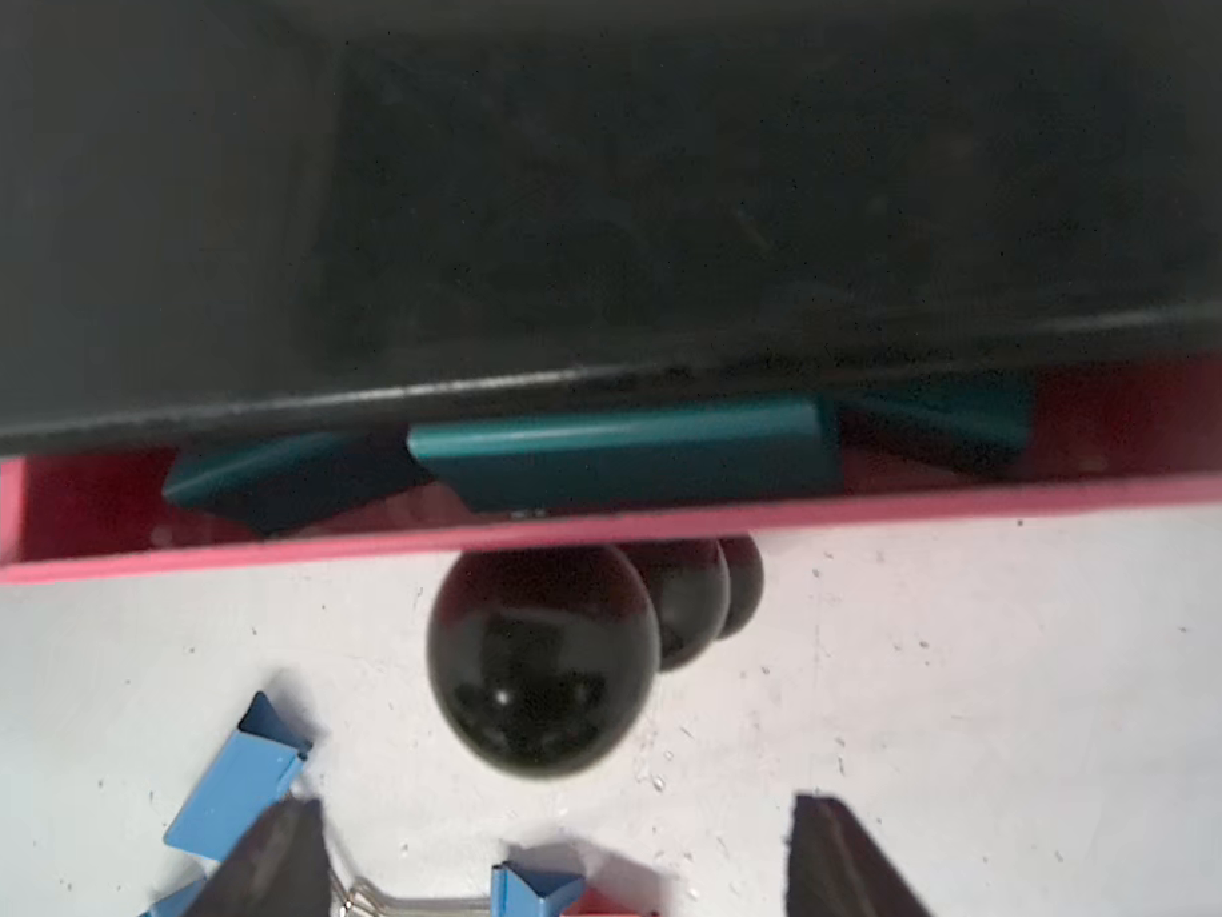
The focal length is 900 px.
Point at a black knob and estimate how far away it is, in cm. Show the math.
Location: (539, 653)
Edges: (429, 670), (661, 657)
Apparent size = sqrt((661 - 429)^2 + (670 - 657)^2) = 232 px
True size: about 3.0 cm
Depth = focal length * true size / apparent size = 900 * 3.0 / 232 = 11.6 cm
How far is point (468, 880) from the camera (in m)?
0.269
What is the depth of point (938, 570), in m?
0.237
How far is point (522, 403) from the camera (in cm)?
9.4
